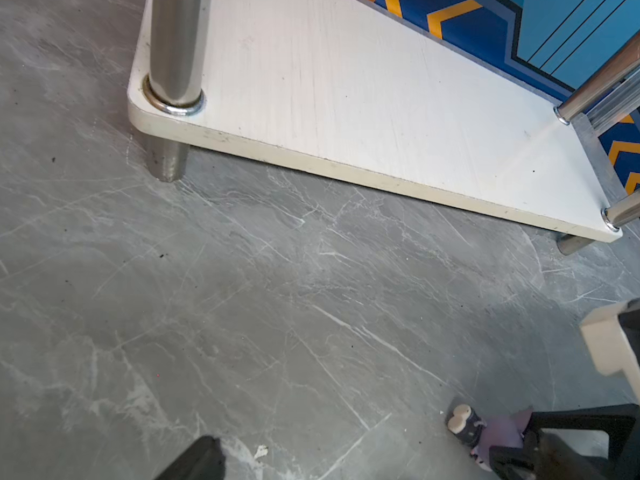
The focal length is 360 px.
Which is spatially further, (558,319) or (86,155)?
(558,319)

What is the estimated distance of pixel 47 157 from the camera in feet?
0.81

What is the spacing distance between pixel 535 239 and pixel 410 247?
20.9 cm

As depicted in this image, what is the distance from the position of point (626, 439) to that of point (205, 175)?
1.061ft

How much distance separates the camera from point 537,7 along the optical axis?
1.822 ft

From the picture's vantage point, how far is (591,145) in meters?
0.64

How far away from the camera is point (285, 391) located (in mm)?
233

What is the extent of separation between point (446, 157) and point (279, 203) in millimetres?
146

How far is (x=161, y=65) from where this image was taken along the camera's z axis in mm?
199

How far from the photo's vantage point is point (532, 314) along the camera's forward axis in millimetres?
353

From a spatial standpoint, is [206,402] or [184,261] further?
[184,261]

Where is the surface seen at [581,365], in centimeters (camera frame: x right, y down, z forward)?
(28.4, 12.8, 34.8)

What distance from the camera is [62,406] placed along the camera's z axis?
196mm

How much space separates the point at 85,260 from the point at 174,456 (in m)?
0.11

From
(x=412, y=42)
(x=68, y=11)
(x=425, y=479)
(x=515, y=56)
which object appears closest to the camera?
(x=425, y=479)

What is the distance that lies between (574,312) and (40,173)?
1.630ft

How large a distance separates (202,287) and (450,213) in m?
0.26

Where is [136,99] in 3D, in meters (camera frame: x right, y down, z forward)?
(-0.094, -0.069, 0.212)

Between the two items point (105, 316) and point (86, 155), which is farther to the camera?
point (86, 155)

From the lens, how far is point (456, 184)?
11.44 inches

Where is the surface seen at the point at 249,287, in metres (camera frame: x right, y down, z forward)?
(-0.045, 0.030, 0.256)

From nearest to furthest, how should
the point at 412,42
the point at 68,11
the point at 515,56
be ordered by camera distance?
1. the point at 68,11
2. the point at 412,42
3. the point at 515,56

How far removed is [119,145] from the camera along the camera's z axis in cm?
26.9
